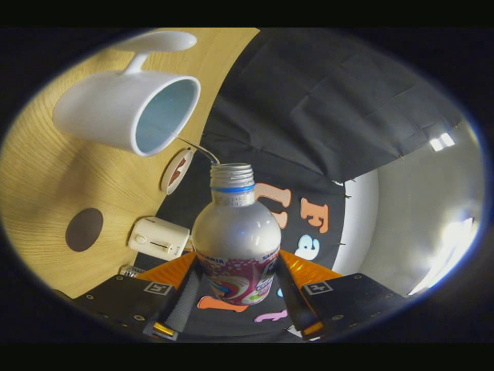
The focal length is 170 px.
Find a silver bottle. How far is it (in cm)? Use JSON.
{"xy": [235, 233], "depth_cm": 9.6}
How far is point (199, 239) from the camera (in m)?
0.105
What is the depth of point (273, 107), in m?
0.705
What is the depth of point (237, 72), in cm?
55.9
